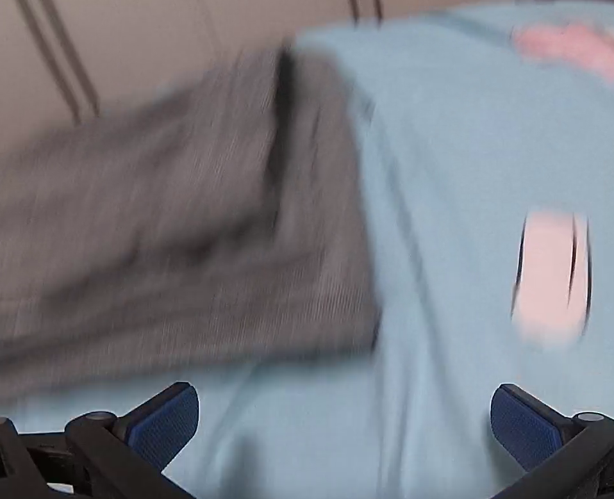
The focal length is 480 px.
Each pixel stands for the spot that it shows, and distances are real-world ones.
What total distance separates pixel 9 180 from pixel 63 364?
200mm

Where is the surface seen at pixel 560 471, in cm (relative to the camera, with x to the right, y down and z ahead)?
(4.2, 3.7, 6.5)

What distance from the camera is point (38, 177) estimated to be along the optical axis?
332mm

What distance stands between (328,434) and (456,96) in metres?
0.266

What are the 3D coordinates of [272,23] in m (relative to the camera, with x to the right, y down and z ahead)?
(-0.097, -0.592, 1.146)

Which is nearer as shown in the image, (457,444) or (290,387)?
(457,444)

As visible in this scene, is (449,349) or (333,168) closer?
(449,349)

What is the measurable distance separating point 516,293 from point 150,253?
0.175 meters

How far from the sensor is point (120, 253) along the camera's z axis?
0.211m

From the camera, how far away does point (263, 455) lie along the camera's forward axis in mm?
200

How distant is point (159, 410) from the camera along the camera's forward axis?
104 mm

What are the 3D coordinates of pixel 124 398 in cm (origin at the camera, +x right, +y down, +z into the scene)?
(-9.9, 7.8, 23.2)

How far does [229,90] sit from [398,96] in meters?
0.151

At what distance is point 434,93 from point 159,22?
1000 mm

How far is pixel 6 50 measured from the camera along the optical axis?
3.419 ft

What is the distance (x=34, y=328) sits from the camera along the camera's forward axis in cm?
21.3

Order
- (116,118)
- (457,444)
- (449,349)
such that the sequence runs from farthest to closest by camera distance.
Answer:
1. (116,118)
2. (449,349)
3. (457,444)

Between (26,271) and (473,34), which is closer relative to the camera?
(26,271)

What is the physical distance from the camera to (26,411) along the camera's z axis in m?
0.239

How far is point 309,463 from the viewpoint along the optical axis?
0.193 metres

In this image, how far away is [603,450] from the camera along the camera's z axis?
0.068 metres

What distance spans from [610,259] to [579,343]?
2.24 inches

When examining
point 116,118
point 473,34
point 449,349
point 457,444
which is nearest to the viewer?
point 457,444
